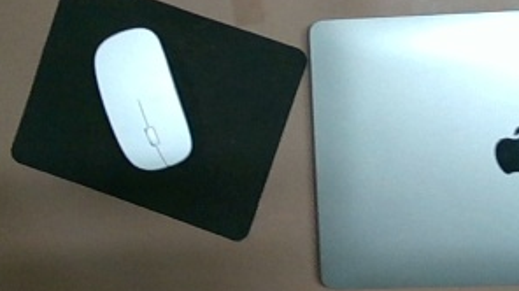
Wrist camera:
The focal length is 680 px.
Which side border of the image, left or right, has more space between it and the white mouse near (144, 113)?
Answer:
right
If I'm setting the white mouse near (144, 113) down, will it need more room than the silver laptop near (504, 148)?
Answer:
no
Which side of the white mouse near (144, 113) would you tap to send it toward the middle of the picture, left or right?
Answer:
left
Which would need the smaller protective sleeve, the white mouse near (144, 113) or the silver laptop near (504, 148)?
Answer:
the white mouse
Suppose a toy car drives from the silver laptop near (504, 148) straight to the photo's right side. Does it have to cross the middle of the photo?
Answer:
no
